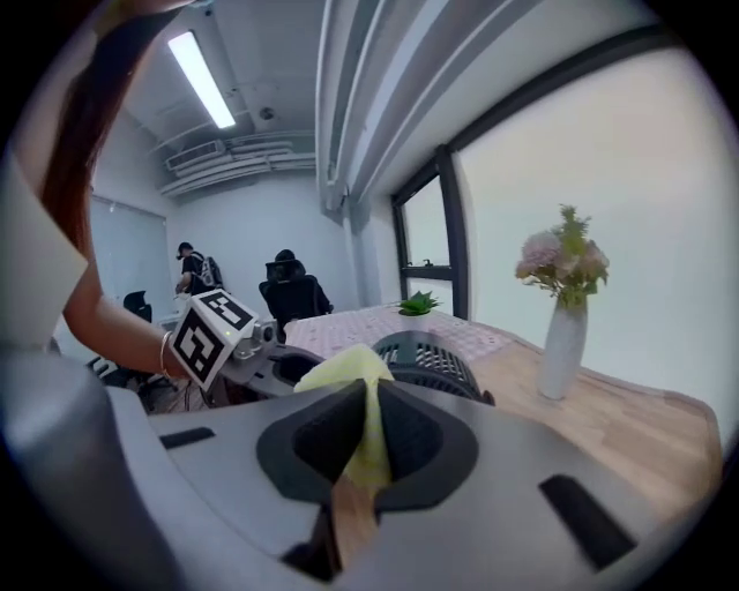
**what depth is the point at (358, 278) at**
Somewhere near 2.57 m.

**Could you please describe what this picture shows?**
A gripper holds a pale yellow-green cloth near a wooden table in an office-like room, with another hand-held device and two people in the background.

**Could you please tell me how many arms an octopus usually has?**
Eight arms

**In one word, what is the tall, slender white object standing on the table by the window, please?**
Vase

